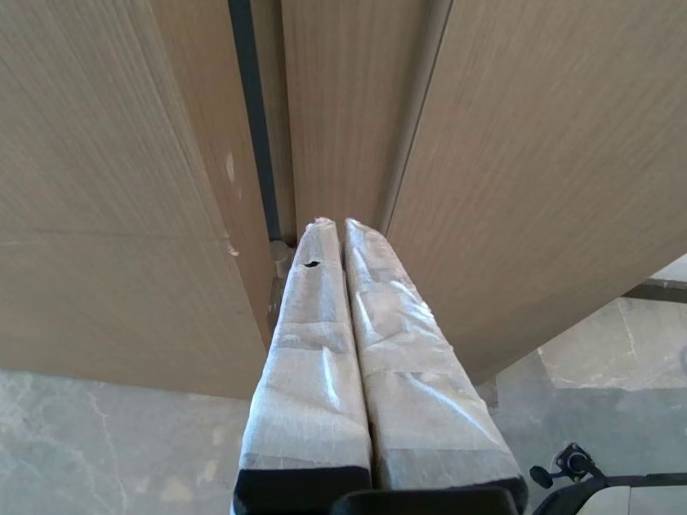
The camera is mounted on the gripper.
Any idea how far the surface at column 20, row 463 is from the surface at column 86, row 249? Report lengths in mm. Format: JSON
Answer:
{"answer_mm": 502}
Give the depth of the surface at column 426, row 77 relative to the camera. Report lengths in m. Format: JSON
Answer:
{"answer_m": 0.216}
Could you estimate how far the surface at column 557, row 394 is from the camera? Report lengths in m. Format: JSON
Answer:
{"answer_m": 0.721}
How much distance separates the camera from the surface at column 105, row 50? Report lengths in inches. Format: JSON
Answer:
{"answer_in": 5.5}
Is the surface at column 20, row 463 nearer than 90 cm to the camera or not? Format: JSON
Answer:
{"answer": true}
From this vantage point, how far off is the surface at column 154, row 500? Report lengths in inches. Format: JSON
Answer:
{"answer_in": 23.9}
